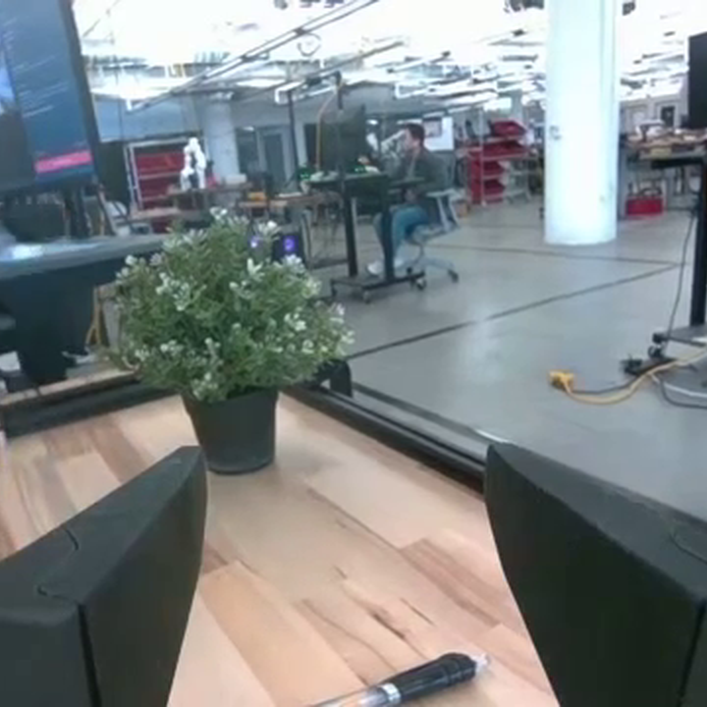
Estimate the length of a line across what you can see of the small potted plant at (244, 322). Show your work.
Physical size ≈ 14.6 cm
Opposite edges: (170, 387), (304, 270)
Size in pixels = √((304 - 170)² + (387 - 270)²) = 178 px
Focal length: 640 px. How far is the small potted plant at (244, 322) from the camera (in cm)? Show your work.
Depth = focal length × physical size / size in pixels = 640 × 14.6 / 178 = 52.5 cm
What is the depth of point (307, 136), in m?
5.02
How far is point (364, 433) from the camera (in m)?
0.62
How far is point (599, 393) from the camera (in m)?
2.82
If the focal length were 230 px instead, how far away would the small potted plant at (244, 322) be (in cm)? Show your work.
Depth = focal length × physical size / size in pixels = 230 × 14.6 / 178 = 18.9 cm
